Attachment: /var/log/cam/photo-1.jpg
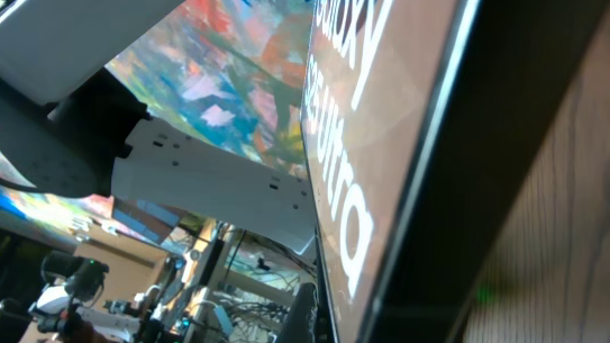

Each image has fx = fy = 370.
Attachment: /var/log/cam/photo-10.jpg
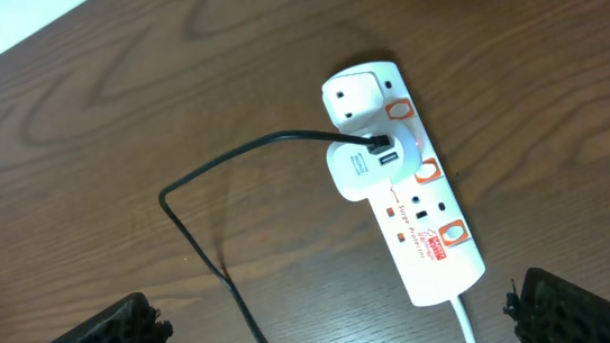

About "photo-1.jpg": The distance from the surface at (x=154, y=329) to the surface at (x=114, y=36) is 1451 mm.
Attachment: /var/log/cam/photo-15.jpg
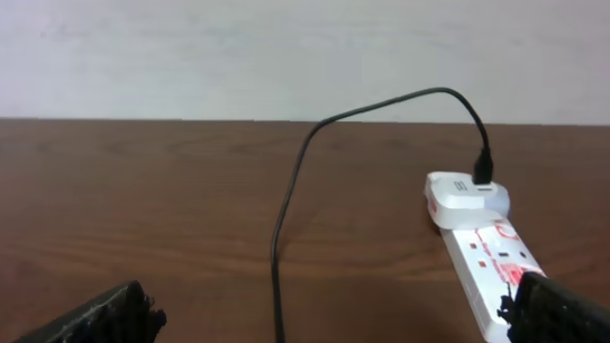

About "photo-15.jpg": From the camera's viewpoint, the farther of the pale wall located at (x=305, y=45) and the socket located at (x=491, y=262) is the pale wall.
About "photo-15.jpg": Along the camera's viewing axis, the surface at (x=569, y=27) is 511 mm out.
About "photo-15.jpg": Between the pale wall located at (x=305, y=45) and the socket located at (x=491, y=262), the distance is 410 mm.
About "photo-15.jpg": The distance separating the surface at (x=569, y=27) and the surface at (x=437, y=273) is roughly 448 mm.
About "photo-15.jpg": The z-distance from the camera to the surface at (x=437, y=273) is 313 mm.
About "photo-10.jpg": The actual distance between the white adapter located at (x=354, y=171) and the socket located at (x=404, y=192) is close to 50 mm.
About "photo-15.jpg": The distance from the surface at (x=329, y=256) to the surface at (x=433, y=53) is 375 mm.
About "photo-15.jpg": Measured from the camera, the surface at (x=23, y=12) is 569 mm away.
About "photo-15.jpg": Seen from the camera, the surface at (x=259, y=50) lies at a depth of 569 mm.
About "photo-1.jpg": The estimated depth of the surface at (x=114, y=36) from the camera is 227 mm.
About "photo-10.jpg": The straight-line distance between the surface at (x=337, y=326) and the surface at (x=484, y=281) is 137 mm.
